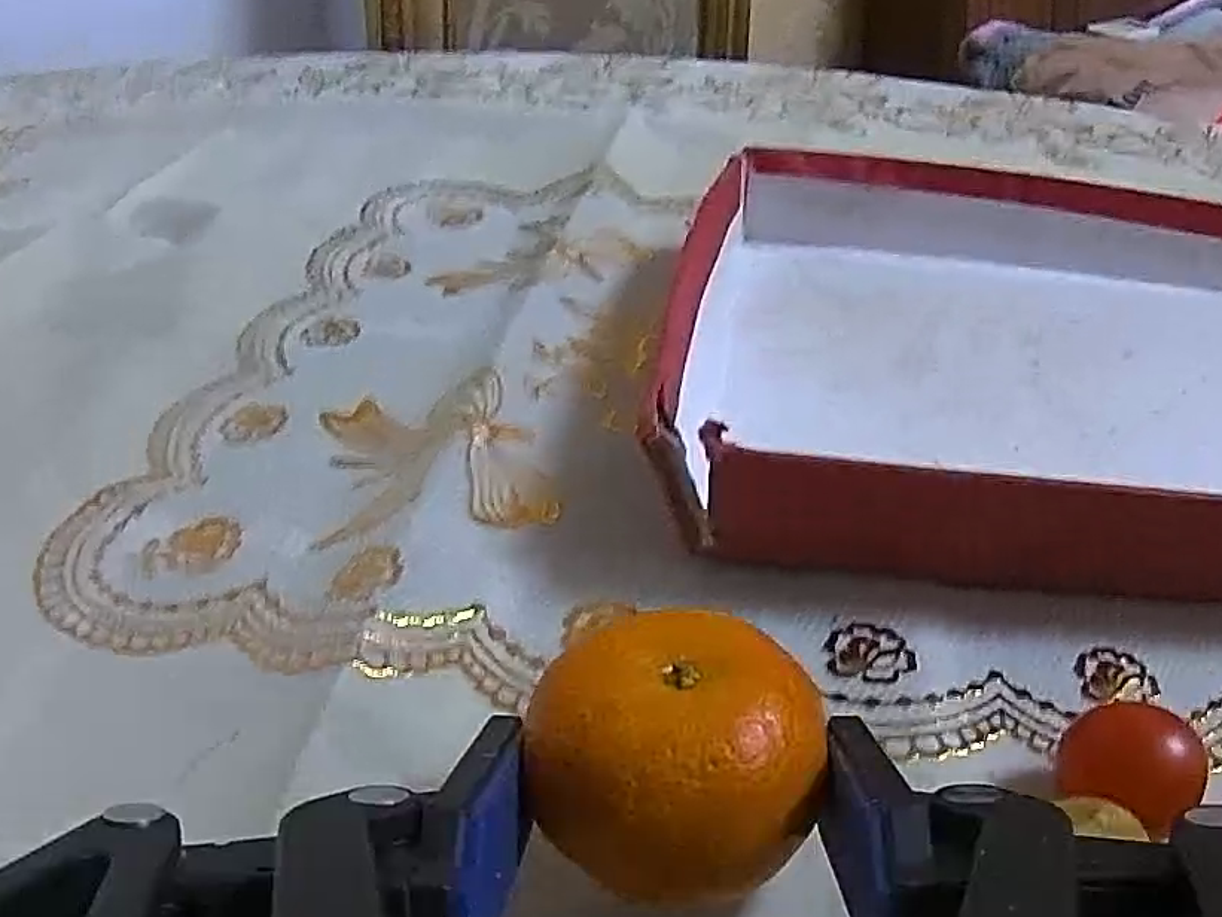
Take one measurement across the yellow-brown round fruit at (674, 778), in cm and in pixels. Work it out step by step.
True span ≈ 3.9 cm
Opposite edges: (674, 609), (674, 901)
Apparent span = 901 - 609 = 292 px
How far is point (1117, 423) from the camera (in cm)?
30.7
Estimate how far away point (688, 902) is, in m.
0.137
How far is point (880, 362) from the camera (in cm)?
32.8
